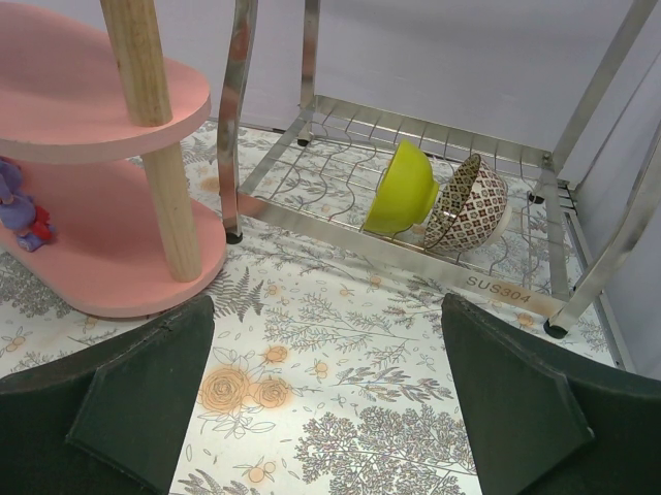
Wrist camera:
To move the top tier at (63, 107) away from the middle of the image, do I slide it left or right?

left

Suppose the wrist-camera picture is spun 180 degrees. Of the top tier at (63, 107) or the wooden post at (131, 25), which ends up closer to the image's top?

the top tier

Should someone who says the top tier at (63, 107) appears left of the gripper in the wrist camera view be corrected?

no

If this image were projected onto a see-through screen, is the wooden post at (131, 25) on the right or left for viewers behind the screen?

right

